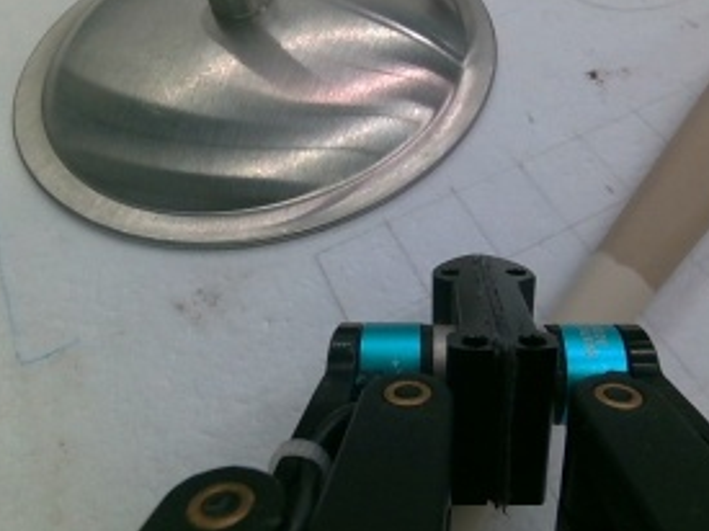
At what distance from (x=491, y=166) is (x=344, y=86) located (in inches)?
1.91

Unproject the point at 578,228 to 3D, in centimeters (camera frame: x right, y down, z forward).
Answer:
(5.6, -0.9, 13.4)

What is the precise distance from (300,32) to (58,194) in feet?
0.267

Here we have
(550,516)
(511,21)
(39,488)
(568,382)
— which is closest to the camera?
(568,382)

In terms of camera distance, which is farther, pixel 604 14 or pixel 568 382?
pixel 604 14

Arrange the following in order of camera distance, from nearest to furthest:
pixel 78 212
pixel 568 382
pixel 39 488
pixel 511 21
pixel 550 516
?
pixel 568 382 < pixel 550 516 < pixel 39 488 < pixel 78 212 < pixel 511 21

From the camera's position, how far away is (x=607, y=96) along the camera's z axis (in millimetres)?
156

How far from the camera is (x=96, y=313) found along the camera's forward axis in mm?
141

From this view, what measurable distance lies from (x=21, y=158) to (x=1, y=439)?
84 millimetres

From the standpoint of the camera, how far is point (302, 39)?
0.557 feet

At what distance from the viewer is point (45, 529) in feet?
0.379

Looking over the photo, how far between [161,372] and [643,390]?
0.335ft

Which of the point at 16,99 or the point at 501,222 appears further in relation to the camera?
the point at 16,99

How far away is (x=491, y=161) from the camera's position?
0.149 metres

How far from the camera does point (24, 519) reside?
0.385 feet

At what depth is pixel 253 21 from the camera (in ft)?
0.551

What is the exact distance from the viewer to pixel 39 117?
17.5 cm

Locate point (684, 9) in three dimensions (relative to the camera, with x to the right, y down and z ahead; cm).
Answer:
(10.8, -8.4, 17.2)

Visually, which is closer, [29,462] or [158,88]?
[29,462]

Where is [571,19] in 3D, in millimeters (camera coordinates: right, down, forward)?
(71, -80, 176)

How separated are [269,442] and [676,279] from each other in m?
0.098

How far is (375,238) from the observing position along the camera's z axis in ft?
0.463

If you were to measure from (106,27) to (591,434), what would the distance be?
0.191 metres
